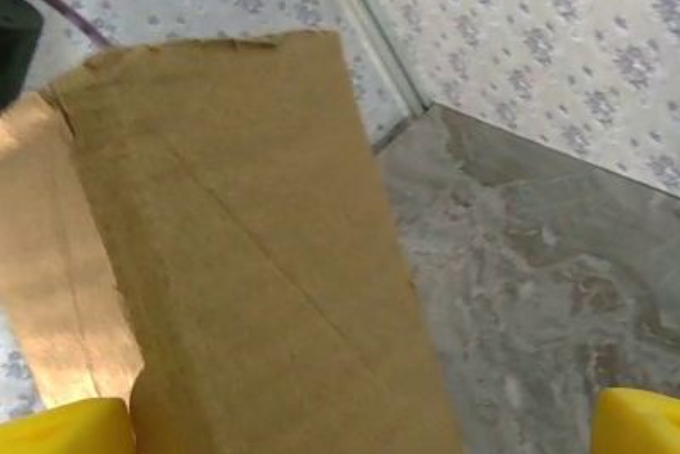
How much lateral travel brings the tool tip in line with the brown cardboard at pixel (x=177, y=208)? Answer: 2.4 centimeters left
